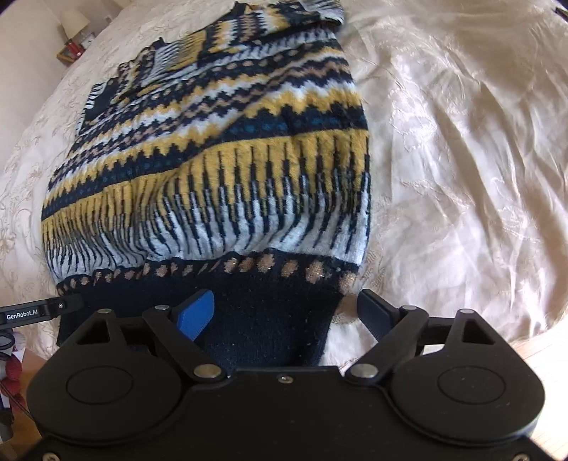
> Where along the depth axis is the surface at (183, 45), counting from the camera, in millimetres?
280 mm
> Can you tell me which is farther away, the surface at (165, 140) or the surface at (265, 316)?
the surface at (165, 140)
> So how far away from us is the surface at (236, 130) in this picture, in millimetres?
167 mm
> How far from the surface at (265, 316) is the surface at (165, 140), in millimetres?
159 mm
